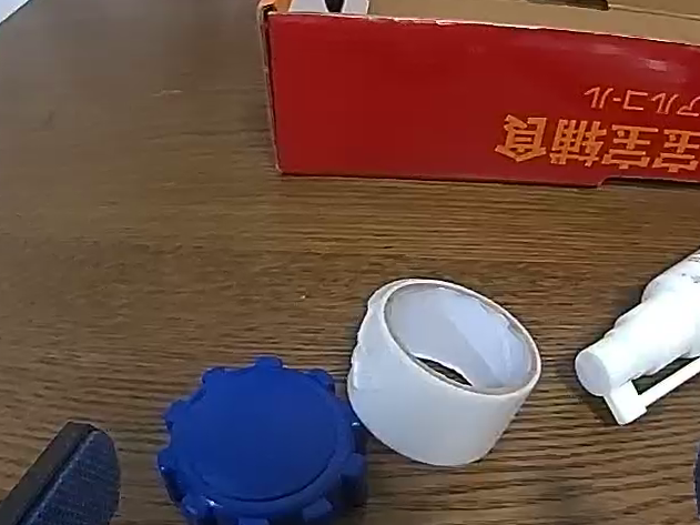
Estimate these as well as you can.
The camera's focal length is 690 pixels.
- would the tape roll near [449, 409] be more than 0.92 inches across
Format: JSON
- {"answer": true}
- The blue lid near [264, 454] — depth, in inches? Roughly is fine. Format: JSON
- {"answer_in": 6}
